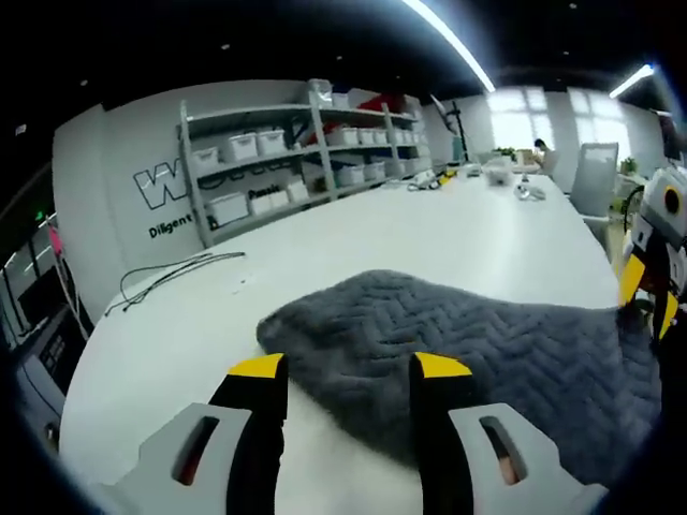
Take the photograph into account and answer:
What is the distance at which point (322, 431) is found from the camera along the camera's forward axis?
0.119 m

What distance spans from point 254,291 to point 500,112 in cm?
612.2

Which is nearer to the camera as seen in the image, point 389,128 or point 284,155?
point 284,155

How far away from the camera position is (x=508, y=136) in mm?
3810

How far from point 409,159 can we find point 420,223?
4419 mm

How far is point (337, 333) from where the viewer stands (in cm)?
18.0

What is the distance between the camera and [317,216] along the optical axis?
931 millimetres

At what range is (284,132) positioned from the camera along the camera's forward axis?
269.6cm

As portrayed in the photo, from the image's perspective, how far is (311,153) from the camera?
303.8cm

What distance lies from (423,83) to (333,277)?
16.690 ft

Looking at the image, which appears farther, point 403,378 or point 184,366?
point 184,366

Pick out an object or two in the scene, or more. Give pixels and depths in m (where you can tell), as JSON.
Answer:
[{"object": "grey towel", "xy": [462, 354], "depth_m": 0.131}, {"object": "wall lettering", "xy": [161, 188], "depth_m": 1.772}, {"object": "shelf rack", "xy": [311, 145]}]

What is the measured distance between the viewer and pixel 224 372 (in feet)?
0.629

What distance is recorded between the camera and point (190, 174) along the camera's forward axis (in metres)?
1.516

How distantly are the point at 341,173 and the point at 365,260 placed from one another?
297.8 centimetres

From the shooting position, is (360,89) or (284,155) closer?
(284,155)

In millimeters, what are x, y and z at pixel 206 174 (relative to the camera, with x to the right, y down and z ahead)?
(-1241, -721, 1647)

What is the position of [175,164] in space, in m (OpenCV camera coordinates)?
(-1.892, -1.006, 1.837)
